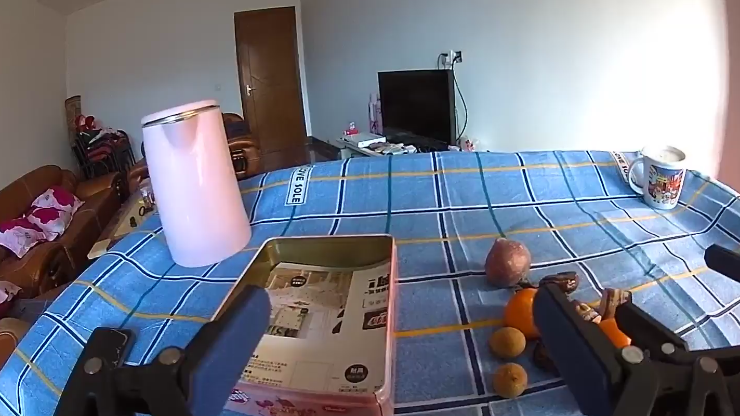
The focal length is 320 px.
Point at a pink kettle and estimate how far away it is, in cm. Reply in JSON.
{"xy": [202, 213], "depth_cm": 35.8}
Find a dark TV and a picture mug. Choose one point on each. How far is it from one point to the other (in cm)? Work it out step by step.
Dark TV: pixel (415, 98), depth ≈ 190.9 cm
Picture mug: pixel (664, 163), depth ≈ 39.1 cm
Offset across the image ≈ 65.3 cm
Depth offset = 190.9 - 39.1 = 151.8 cm
Distance = sqrt(offset across the image^2 + depth offset^2) = sqrt(65.3^2 + 151.8^2) = 165.2 cm
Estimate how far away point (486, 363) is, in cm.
22.1
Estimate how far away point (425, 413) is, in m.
0.185
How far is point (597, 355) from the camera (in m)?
0.063
